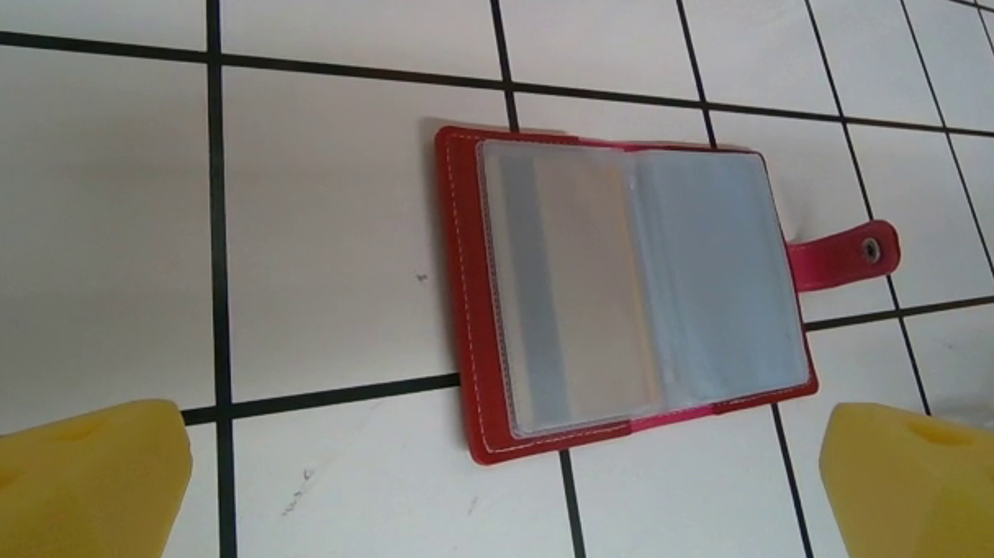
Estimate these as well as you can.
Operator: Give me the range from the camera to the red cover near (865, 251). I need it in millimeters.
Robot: approximately 253 mm
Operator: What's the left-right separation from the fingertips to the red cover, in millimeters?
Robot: 143 mm right
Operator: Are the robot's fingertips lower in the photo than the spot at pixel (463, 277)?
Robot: yes
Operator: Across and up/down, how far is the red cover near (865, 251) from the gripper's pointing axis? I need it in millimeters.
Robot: 143 mm right, 60 mm down
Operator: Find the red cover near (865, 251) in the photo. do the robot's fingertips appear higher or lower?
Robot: lower
